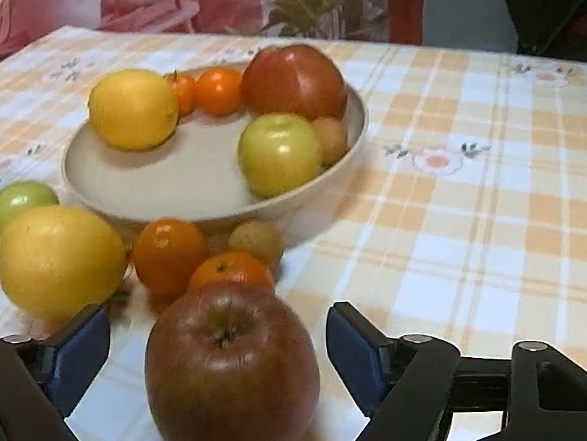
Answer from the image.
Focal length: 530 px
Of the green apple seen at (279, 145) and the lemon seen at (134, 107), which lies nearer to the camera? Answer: green apple
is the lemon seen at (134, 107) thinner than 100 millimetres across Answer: yes
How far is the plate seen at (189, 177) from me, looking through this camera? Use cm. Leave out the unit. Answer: 33.0
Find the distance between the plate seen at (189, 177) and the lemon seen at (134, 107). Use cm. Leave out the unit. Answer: 6.0
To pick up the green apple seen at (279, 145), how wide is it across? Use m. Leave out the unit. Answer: 0.044
